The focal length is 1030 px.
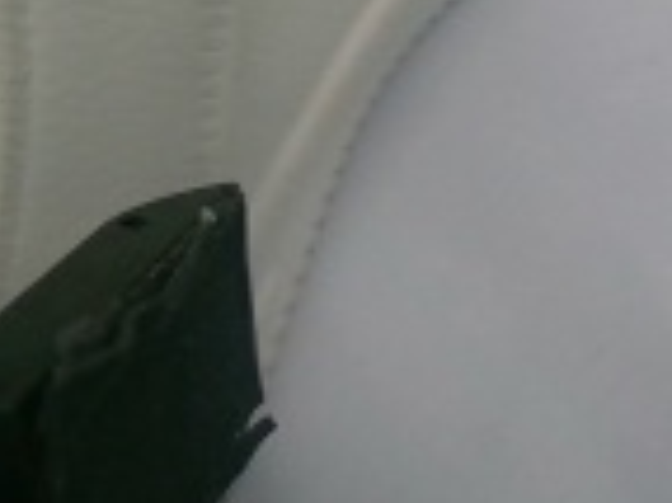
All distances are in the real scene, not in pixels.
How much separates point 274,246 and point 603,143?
5.9 centimetres

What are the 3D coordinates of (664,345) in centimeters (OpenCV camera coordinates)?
(5.4, 1.6, 16.3)

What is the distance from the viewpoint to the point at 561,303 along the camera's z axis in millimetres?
170

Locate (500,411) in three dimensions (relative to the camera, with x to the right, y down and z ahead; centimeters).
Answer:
(2.7, 2.6, 16.8)

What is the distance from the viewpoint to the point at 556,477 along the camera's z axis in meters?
0.162

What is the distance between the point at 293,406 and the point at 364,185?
0.132ft

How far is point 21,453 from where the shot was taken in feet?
0.227

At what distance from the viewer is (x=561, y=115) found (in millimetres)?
180

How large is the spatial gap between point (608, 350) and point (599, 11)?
0.212ft

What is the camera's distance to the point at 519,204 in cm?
17.8

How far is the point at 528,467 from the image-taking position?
6.44 inches

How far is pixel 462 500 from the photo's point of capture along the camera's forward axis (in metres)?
0.165

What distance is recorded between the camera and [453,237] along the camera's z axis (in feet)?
0.588

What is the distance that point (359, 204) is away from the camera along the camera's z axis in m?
0.186

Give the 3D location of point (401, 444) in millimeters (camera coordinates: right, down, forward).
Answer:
(11, 31, 171)
